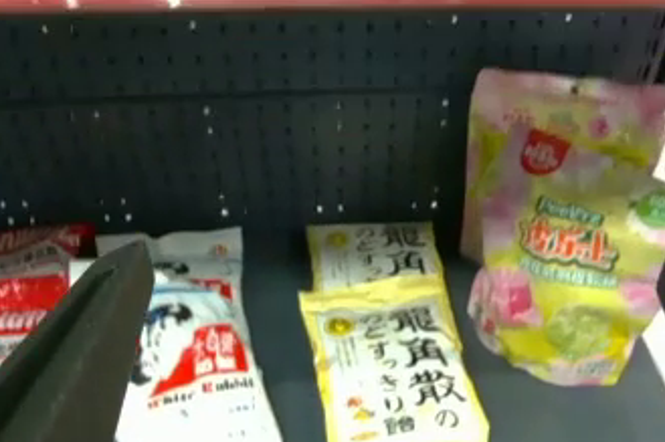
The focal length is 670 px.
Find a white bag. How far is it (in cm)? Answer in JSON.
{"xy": [191, 378], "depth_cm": 48.8}
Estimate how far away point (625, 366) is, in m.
0.57
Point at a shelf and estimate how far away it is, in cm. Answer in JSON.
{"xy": [605, 428], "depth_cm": 52.6}
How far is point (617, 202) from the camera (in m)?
0.47
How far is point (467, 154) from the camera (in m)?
0.58
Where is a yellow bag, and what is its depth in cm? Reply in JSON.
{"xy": [393, 368], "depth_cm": 53.1}
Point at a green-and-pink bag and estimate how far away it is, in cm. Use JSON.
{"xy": [575, 227], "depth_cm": 48.3}
